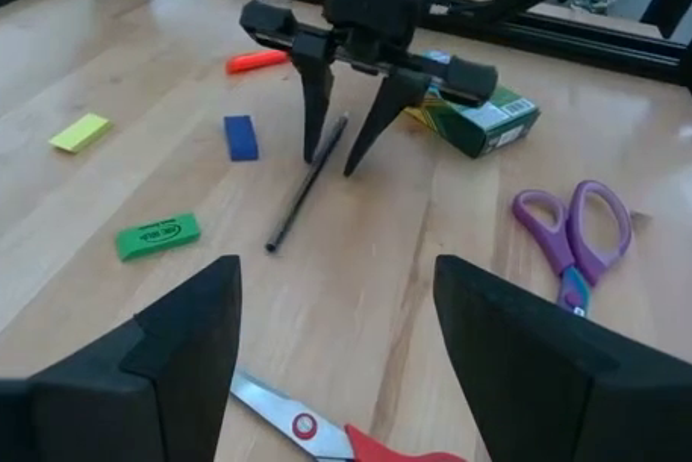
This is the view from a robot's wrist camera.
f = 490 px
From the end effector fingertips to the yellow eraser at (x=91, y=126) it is 31.7 cm.
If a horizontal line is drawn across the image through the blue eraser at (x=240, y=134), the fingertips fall below it.
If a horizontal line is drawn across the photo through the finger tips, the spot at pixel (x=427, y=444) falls below it.
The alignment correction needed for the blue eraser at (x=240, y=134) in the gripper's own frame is 5.4 cm to the left and 3.1 cm down.
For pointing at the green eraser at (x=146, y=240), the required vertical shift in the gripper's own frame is down.
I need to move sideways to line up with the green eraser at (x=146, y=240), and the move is 10.0 cm to the left.
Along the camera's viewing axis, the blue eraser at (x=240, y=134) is 37.8 cm out.
